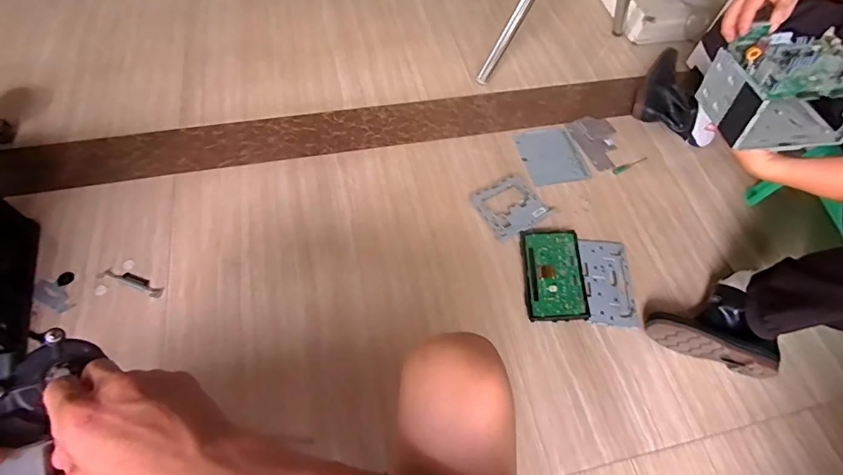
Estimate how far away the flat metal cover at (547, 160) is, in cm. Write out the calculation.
Opposite edges: (514, 135), (589, 176)
True size ~ 22.1 cm
Apparent size = sqrt((589 - 514)**2 + (176 - 135)**2) = 85 px
Focal length ~ 430 px
Distance from the camera = focal length * true size / apparent size = 430 * 22.1 / 85 = 111.8 cm
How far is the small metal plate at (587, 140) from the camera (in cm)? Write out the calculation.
Opposite edges: (577, 119), (614, 167)
True size ~ 16.0 cm
Apparent size = sqrt((614 - 577)**2 + (167 - 119)**2) = 61 px
Distance from the camera = focal length * true size / apparent size = 430 * 16.0 / 61 = 112.8 cm
